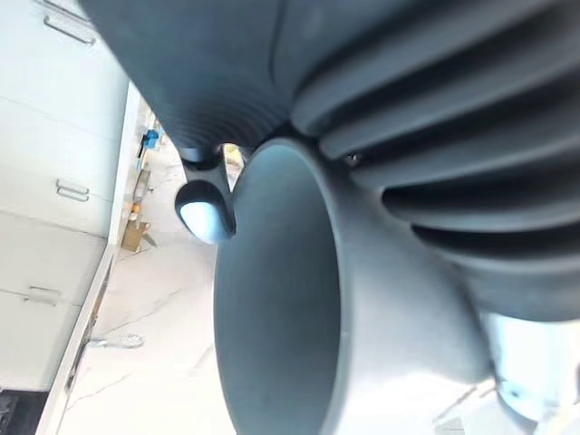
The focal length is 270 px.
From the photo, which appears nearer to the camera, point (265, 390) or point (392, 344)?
point (392, 344)

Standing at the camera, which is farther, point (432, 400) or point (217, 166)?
point (217, 166)

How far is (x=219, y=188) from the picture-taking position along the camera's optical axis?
0.106m

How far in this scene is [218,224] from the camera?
10.9 cm

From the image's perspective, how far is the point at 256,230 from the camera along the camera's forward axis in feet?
0.463

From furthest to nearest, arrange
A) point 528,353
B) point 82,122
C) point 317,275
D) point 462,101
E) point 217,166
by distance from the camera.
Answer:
point 82,122, point 317,275, point 217,166, point 528,353, point 462,101

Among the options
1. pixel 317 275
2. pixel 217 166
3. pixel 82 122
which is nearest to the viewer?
pixel 217 166

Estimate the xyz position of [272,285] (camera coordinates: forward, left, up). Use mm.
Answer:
(146, 13, -32)

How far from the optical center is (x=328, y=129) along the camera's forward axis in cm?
6.2

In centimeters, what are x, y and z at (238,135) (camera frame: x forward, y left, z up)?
(7.9, 1.7, 2.6)

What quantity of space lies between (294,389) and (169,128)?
11.1cm

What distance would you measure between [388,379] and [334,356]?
0.060m

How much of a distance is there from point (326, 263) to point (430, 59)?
10.0 centimetres

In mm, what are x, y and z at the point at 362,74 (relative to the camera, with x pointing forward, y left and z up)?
(48, -12, 26)

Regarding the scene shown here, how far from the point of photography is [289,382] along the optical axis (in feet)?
0.396

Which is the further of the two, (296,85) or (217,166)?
(217,166)

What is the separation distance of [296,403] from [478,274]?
0.089 meters

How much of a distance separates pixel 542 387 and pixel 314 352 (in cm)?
8.1

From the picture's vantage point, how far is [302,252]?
0.453ft

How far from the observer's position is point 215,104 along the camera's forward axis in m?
0.066

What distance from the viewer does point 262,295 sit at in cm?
14.7

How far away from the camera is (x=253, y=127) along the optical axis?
2.95 inches
